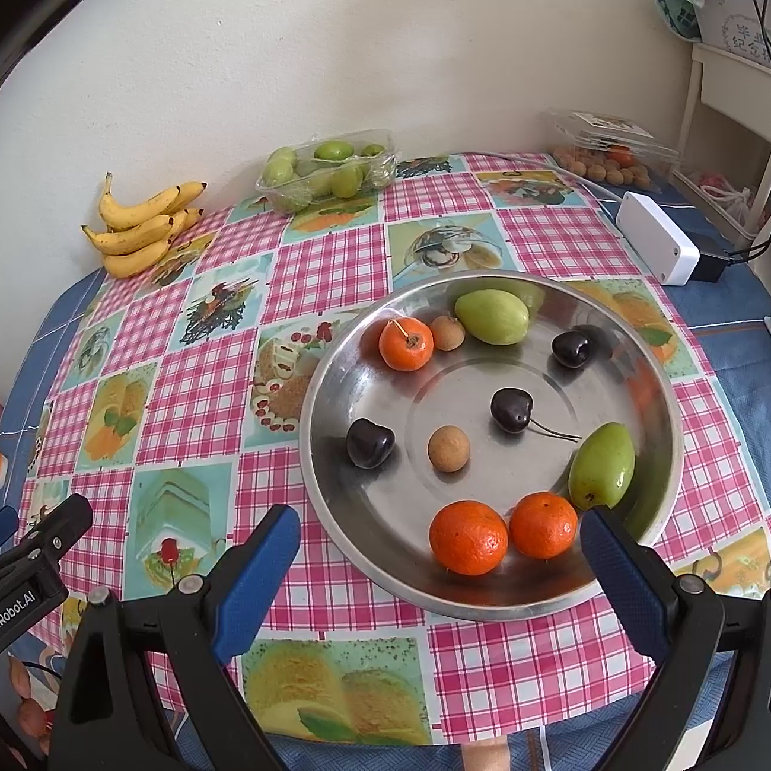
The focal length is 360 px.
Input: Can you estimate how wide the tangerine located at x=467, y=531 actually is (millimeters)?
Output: 38
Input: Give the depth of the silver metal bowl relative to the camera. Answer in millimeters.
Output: 205
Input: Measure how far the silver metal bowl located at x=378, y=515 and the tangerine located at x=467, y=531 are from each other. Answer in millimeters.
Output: 64
